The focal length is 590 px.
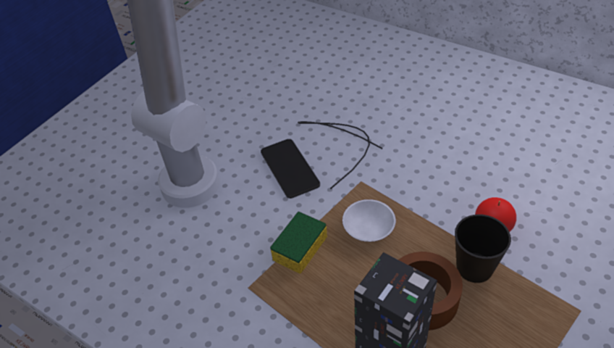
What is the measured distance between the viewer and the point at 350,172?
1107mm

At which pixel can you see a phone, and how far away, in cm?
(289,168), 111.7 cm

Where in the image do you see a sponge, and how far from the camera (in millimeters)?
(298, 242), 961 millimeters

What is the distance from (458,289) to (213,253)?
1.342 feet

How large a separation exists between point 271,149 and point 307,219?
21.6 cm

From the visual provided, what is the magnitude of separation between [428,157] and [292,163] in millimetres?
259

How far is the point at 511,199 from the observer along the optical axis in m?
1.04

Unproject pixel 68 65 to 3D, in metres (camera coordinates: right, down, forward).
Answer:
(-0.810, -0.367, 2.002)

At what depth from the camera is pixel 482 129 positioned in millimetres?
1164

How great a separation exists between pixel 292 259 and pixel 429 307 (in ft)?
0.92

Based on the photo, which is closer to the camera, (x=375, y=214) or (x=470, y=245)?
(x=470, y=245)

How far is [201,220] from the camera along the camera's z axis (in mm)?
1058

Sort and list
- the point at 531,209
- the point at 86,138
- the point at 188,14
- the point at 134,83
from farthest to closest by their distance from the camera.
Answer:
the point at 188,14, the point at 134,83, the point at 86,138, the point at 531,209

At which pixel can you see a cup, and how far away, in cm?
(480, 243), 94.7 cm

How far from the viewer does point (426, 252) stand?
918 mm

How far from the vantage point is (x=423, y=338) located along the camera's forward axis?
2.578 feet

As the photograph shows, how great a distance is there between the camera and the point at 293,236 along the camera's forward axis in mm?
970

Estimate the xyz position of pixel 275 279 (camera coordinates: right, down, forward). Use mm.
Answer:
(-51, 172, 961)

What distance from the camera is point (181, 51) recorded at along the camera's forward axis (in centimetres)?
141.5

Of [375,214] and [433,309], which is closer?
[433,309]
